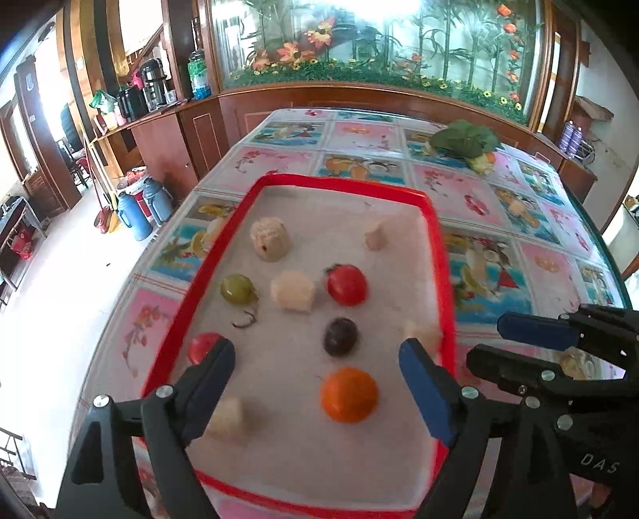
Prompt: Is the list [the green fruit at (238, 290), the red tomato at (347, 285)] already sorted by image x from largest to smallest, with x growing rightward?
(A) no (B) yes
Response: A

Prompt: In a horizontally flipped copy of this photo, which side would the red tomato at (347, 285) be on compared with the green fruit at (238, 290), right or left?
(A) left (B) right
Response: A

